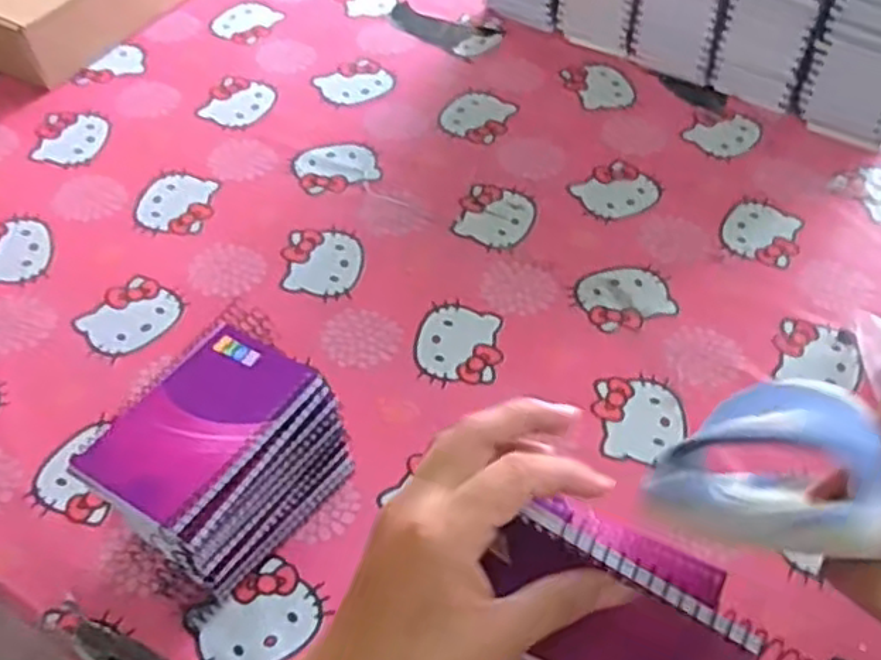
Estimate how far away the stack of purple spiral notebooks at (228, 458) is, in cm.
54.6
